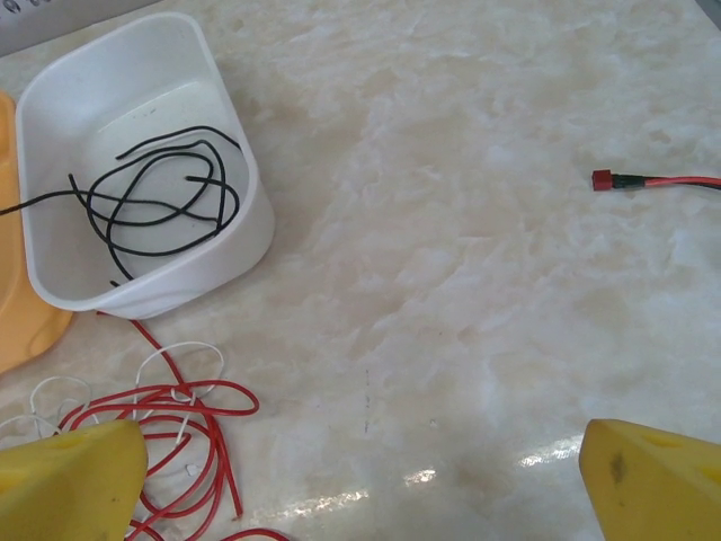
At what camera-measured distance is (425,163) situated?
333 millimetres

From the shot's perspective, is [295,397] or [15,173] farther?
[15,173]

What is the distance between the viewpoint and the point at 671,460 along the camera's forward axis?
2.82 inches

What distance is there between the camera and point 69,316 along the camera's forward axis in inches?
13.01

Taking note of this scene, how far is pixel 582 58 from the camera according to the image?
0.343 m

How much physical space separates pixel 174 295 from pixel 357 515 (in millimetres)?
180

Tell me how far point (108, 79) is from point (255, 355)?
0.287 meters

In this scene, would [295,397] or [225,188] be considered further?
[225,188]

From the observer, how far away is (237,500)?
0.264 metres

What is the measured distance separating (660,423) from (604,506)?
19.4 centimetres

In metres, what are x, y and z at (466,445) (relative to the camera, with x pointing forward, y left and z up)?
(0.253, -0.061, -0.098)

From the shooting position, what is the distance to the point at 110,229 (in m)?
0.363

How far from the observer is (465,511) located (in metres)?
0.241

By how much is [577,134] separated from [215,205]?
0.278 meters

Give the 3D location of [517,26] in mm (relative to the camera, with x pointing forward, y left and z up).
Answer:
(368, -132, 209)

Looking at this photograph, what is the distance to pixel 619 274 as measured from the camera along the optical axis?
273 mm

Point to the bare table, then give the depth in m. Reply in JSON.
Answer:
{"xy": [484, 293], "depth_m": 0.286}

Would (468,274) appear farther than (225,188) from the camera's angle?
No
